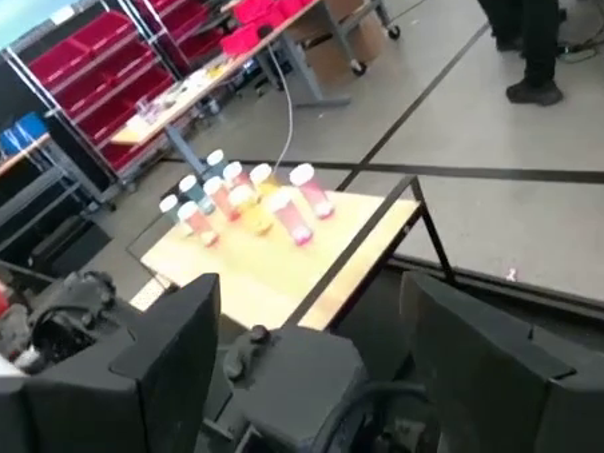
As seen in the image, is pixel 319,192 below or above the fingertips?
Above.
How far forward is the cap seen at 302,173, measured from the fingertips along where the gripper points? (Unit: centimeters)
36.0 centimeters.
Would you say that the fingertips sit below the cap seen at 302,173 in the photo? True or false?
True.
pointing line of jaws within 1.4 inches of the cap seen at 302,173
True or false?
False.
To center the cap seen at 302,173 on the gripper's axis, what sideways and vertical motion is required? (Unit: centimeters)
Right: 2.6 centimeters and down: 6.7 centimeters.
